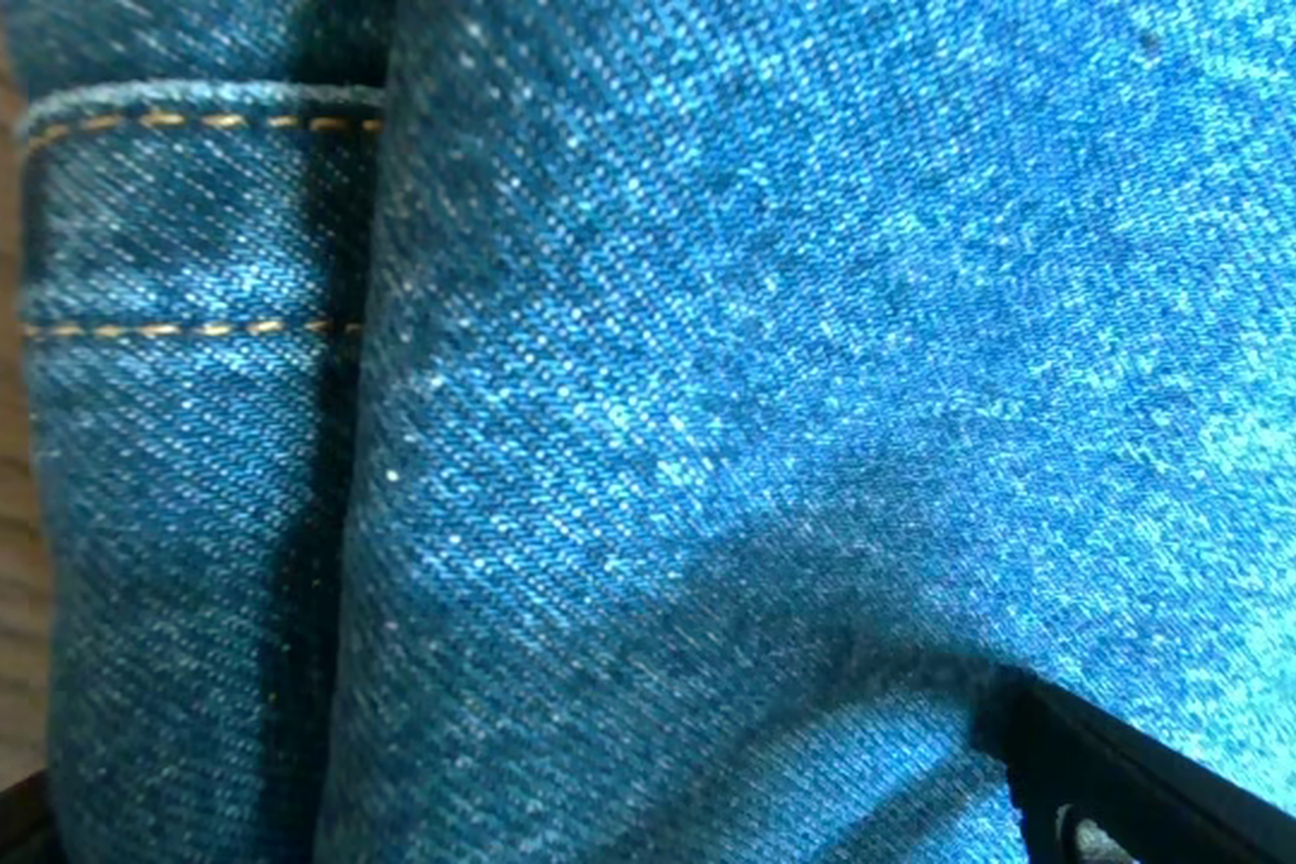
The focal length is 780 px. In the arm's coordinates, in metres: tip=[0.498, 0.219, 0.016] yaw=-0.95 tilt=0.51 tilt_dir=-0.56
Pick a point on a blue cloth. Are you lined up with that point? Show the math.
Blue cloth: pixel (572, 567)
Spot straight below the gripper: (638, 710)
Offset right in the image ≈ -0.014 m
Offset up in the image ≈ 0.027 m
Image right, in the arm's axes = (cos(yaw), sin(yaw)) = (cos(-0.95), sin(-0.95)) = (0.582, -0.813)
Image up, in the arm's axes = (-sin(yaw), cos(yaw)) = (0.813, 0.582)
Move = offset right * image right + offset up * image up = -0.014 * (0.582, -0.813) + 0.027 * (0.813, 0.582) = (0.014, 0.027) m
Target = tip + move = (0.498, 0.219) + (0.014, 0.027) = (0.512, 0.246) m
Length of the move = sqrt(0.014^2 + 0.027^2) = 0.030 m
Lined up (within 0.02 m)? 0.030 >= 0.02, so no
